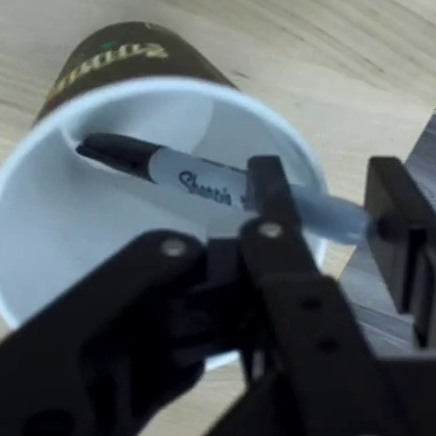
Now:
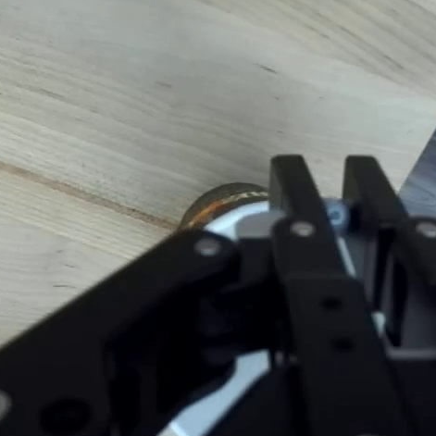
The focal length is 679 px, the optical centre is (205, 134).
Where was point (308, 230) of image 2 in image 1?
on the gripper
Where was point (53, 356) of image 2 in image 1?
on the gripper
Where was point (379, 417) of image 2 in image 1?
on the gripper
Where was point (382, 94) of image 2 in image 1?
[362, 100]
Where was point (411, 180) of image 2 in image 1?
hidden
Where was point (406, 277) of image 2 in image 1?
on the gripper
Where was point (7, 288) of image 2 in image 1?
out of view
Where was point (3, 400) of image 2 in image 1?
on the gripper
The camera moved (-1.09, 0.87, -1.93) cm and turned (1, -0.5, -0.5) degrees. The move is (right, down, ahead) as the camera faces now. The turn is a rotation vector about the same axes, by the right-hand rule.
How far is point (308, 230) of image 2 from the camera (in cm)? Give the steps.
Same point in image 1: it moves with the camera, so can't triangulate
Depth by eye ≈ 12.7 cm
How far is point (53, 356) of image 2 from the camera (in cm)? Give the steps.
Same point in image 1: it moves with the camera, so can't triangulate
Depth by eye ≈ 9.2 cm
